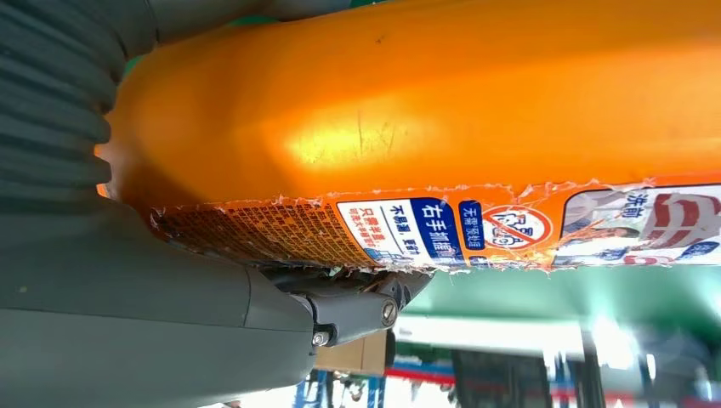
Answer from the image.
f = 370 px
Input: What is the distance between the camera and the spot at [499, 323]?
(1) 153 millimeters (2) 320 millimeters (3) 1398 millimeters (4) 669 millimeters
Output: 4
